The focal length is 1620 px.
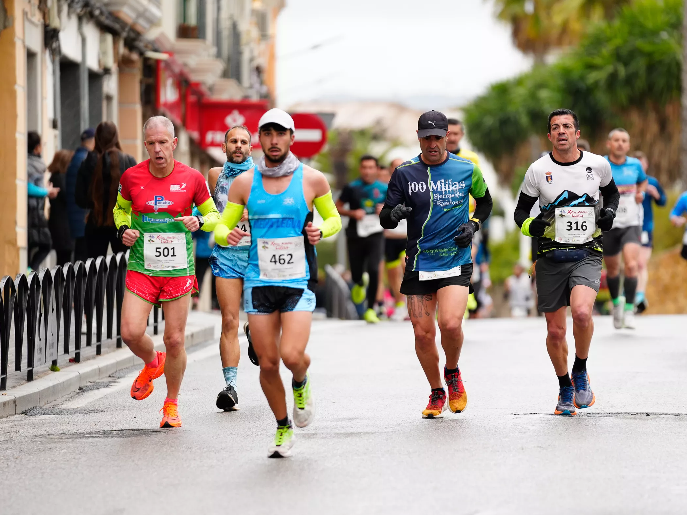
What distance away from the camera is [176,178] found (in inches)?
383

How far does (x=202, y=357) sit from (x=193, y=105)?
68.3 ft

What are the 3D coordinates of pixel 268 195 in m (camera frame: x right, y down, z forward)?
(-0.39, -0.32, 8.32)

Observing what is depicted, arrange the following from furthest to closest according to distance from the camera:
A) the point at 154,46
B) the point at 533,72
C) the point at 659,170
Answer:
the point at 533,72 → the point at 659,170 → the point at 154,46

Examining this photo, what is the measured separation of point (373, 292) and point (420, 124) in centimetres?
943

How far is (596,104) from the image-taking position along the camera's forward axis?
50446 mm

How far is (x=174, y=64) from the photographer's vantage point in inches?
1207

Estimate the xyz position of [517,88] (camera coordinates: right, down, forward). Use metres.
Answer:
(6.96, -6.78, 64.53)

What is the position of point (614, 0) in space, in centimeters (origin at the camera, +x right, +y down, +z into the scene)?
(913, -866, 5415)

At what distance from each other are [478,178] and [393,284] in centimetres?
884

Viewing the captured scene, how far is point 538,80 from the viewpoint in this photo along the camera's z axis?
59888mm

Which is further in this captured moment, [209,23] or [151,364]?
[209,23]

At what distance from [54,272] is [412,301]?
3376 mm

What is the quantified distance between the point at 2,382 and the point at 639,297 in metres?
9.21

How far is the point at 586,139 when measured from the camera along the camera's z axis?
53.6m

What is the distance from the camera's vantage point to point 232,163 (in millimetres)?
10642

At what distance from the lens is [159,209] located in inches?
382

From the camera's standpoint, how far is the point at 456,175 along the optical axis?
31.7 ft

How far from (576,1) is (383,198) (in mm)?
35970

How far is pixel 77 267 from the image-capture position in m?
12.6

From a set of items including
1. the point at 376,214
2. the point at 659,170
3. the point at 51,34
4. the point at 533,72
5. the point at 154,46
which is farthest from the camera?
the point at 533,72

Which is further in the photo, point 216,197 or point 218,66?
point 218,66

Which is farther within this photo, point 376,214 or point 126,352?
point 376,214
